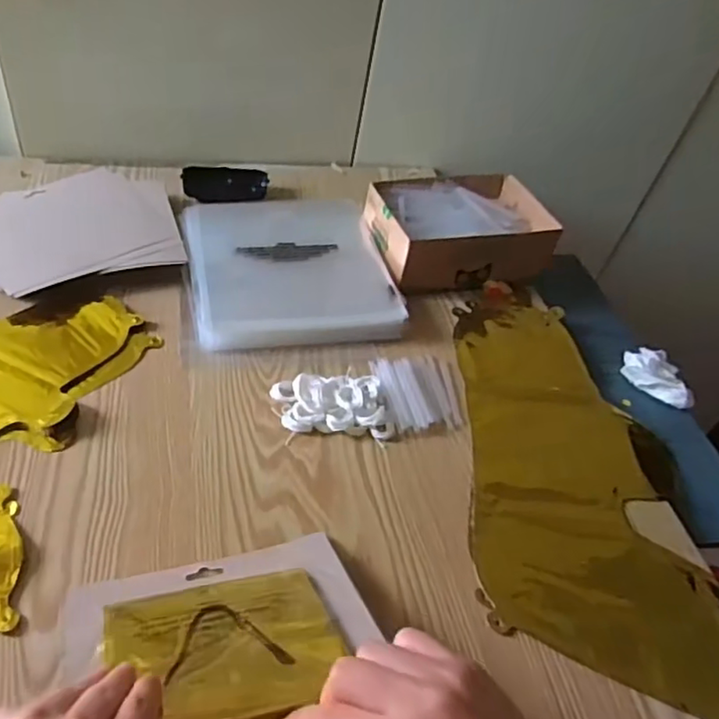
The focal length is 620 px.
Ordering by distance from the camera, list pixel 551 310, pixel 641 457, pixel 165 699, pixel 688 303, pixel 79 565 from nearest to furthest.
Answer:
pixel 165 699
pixel 79 565
pixel 641 457
pixel 551 310
pixel 688 303

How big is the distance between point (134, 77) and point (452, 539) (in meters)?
0.685

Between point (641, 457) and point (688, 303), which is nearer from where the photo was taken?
point (641, 457)

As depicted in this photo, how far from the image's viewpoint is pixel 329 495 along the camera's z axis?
514 millimetres

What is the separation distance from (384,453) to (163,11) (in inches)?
23.93

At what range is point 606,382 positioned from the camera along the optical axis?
71.0 centimetres

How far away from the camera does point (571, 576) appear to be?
1.652ft

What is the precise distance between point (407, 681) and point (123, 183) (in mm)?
676

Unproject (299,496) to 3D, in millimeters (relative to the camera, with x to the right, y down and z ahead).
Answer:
(-53, 114, 507)

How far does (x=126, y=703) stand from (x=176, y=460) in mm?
250

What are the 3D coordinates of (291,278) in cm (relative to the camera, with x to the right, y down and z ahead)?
(-7.9, -8.8, 67.5)

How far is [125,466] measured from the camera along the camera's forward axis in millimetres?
492

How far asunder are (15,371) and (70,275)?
0.459 feet

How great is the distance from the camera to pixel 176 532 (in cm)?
46.1

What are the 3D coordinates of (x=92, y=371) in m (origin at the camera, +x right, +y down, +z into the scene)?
(-0.257, 0.012, 0.557)

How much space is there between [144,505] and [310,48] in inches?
25.24

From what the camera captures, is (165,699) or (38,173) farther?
(38,173)

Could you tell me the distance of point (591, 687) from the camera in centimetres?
45.0

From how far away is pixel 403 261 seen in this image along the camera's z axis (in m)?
0.690

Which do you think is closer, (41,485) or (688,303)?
(41,485)

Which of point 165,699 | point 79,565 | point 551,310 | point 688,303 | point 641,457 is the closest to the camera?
point 165,699

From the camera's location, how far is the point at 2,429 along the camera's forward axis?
0.487 meters

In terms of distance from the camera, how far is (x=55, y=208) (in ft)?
2.225
